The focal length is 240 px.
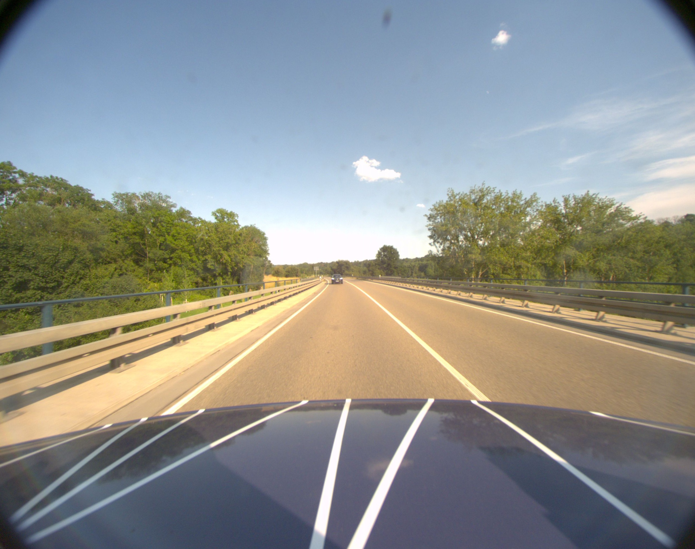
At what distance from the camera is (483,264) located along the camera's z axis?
38688mm

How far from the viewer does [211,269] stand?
59.5 metres

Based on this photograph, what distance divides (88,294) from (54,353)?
25262 mm

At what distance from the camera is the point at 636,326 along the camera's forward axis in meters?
6.34

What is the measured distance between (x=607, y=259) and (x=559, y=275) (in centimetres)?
850

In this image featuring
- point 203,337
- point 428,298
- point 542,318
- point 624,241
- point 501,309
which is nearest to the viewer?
point 203,337

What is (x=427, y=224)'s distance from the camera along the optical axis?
3957cm

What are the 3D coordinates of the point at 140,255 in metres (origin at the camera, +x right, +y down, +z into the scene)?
(-44.92, -4.73, 52.53)

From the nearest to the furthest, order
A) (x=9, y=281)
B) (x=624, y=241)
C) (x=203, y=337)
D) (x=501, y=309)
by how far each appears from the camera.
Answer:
(x=203, y=337)
(x=501, y=309)
(x=9, y=281)
(x=624, y=241)

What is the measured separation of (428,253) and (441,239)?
6660 millimetres

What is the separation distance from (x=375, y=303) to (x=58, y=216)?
175ft

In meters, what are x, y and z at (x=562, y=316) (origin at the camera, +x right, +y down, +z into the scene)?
(6.83, 1.27, 7.81)

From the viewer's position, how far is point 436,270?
49206mm

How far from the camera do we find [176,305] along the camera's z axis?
1620 inches

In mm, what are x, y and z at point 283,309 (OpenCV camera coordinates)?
(-3050, 1499, 11385)

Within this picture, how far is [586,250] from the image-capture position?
4760 centimetres

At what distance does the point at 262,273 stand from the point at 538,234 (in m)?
63.8

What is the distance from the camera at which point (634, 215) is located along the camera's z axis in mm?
51496

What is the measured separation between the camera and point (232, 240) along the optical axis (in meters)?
53.2

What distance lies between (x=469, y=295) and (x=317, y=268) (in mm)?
39531

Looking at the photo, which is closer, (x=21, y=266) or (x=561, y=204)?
(x=21, y=266)

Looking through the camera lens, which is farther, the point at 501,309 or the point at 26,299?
the point at 26,299

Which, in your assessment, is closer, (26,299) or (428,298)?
(428,298)
